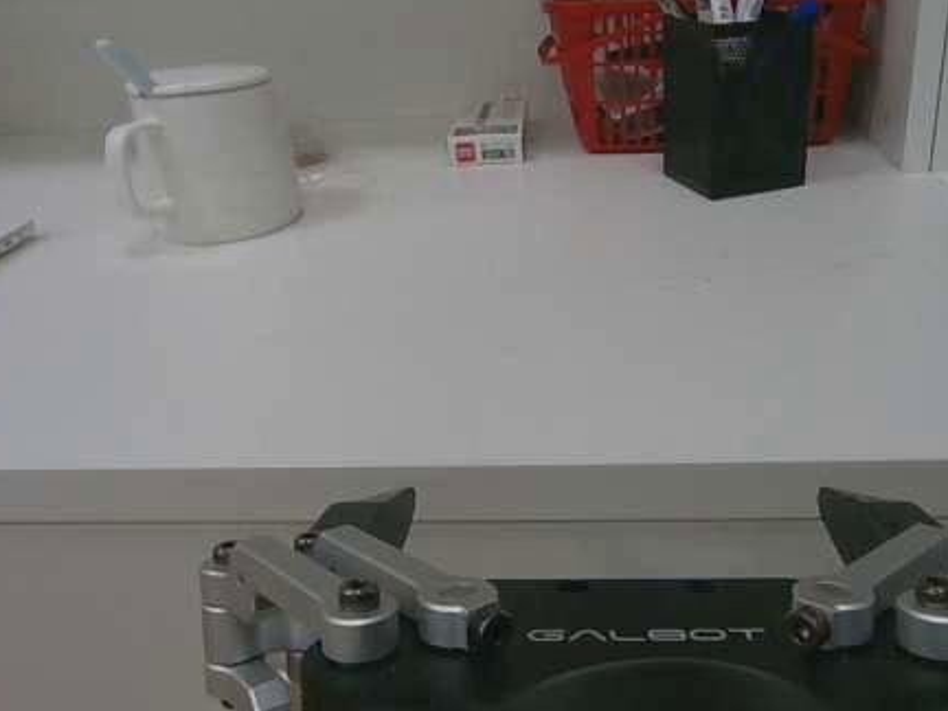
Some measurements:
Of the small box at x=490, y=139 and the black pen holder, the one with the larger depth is the small box.
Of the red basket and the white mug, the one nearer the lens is the white mug.
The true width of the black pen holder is ninety-two millimetres.
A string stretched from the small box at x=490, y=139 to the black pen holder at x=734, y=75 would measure two hundred two millimetres.
